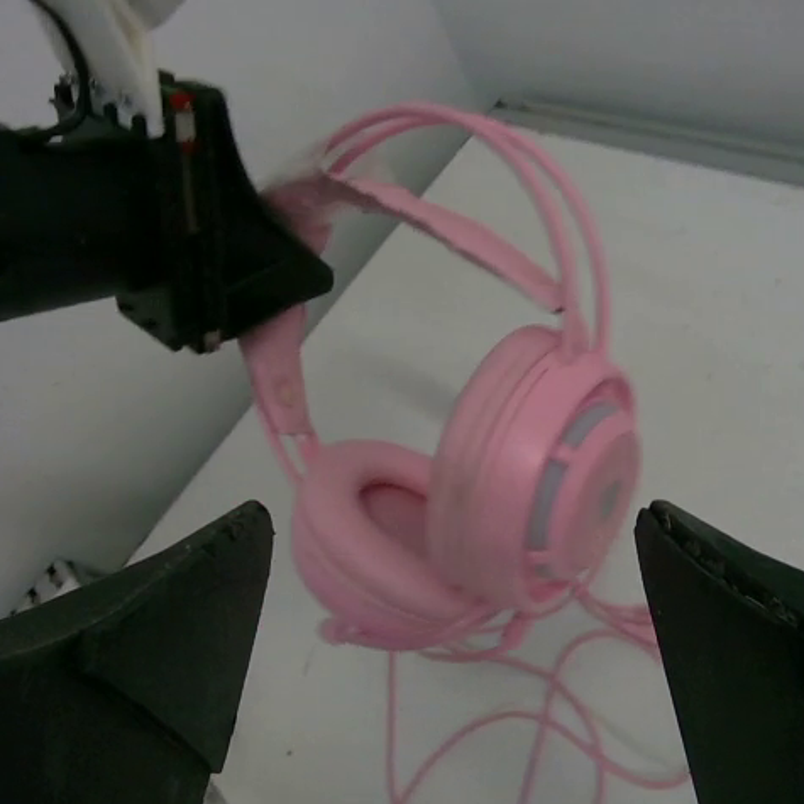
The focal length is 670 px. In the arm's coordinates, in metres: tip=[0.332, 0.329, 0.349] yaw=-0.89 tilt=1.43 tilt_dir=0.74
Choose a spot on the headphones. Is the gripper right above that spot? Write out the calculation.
Headphones: pixel (527, 483)
Going straight down, the gripper lands at: (666, 721)
Offset right in the picture ≈ 0.003 m
Offset up in the picture ≈ 0.034 m
Picture right, in the arm's axes = (cos(yaw), sin(yaw)) = (cos(-0.89), sin(-0.89)) = (0.629, -0.777)
Picture up, in the arm's axes = (-sin(yaw), cos(yaw)) = (0.777, 0.629)
Move = offset right · picture right + offset up · picture up = 0.003 · (0.629, -0.777) + 0.034 · (0.777, 0.629) = (0.028, 0.019) m
Goal = tip + move = (0.332, 0.329) + (0.028, 0.019) = (0.360, 0.348) m
Length of the move = √(0.028² + 0.019²) = 0.034 m
Lined up (within 0.02 m)? 0.034 ≥ 0.02, so no
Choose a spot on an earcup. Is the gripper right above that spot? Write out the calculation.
Earcup: pixel (373, 576)
Going straight down, the gripper lands at: (666, 721)
Offset right in the picture ≈ -0.066 m
Offset up in the picture ≈ 0.021 m
Picture right, in the arm's axes = (cos(yaw), sin(yaw)) = (cos(-0.89), sin(-0.89)) = (0.629, -0.777)
Picture up, in the arm's axes = (-sin(yaw), cos(yaw)) = (0.777, 0.629)
Move = offset right · picture right + offset up · picture up = -0.066 · (0.629, -0.777) + 0.021 · (0.777, 0.629) = (-0.025, 0.064) m
Goal = tip + move = (0.332, 0.329) + (-0.025, 0.064) = (0.307, 0.393) m
Length of the move = √((-0.025)² + 0.064²) = 0.069 m
Lined up (within 0.02 m)? 0.069 ≥ 0.02, so no
